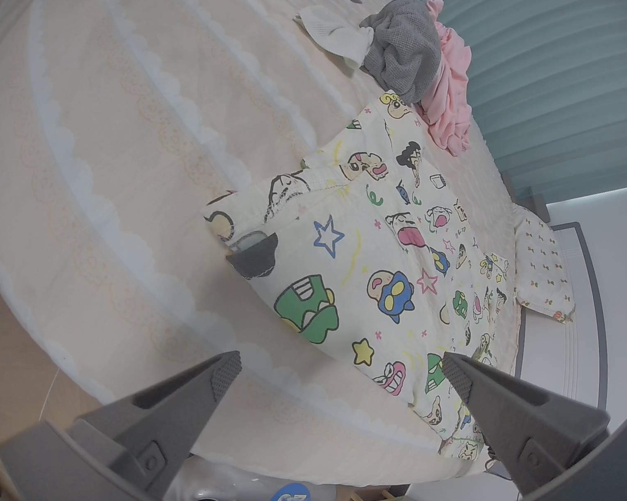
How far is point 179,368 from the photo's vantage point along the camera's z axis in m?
0.098

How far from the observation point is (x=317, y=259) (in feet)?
0.440

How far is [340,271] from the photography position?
0.145 m

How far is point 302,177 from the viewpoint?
14.0 centimetres

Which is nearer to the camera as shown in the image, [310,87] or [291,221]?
[291,221]

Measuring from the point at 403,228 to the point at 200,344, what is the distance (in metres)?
0.180

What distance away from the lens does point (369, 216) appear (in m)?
0.156

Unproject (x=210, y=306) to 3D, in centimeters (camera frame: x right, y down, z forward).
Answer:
(-5.8, 3.0, 11.2)

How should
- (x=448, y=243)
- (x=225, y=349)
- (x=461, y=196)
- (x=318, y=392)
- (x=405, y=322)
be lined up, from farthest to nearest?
(x=461, y=196)
(x=448, y=243)
(x=405, y=322)
(x=318, y=392)
(x=225, y=349)

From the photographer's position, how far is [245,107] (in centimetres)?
14.2

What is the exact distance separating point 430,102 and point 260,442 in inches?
19.56

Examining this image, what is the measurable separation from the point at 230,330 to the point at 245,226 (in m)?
0.060

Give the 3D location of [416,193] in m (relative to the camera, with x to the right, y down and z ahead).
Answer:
(0.134, -0.076, 0.254)

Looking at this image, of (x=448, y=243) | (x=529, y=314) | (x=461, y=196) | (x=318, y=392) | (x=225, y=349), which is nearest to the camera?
(x=225, y=349)

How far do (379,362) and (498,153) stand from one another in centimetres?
172.5

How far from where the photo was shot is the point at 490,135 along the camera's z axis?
1.037 m

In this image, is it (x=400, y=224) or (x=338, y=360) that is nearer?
(x=338, y=360)

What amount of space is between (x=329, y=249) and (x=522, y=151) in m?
1.774

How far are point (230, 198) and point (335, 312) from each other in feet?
0.324

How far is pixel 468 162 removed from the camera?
477mm

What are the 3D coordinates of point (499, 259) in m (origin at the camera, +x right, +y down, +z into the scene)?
(0.439, 0.022, 0.396)

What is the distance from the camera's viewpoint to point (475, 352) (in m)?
0.298
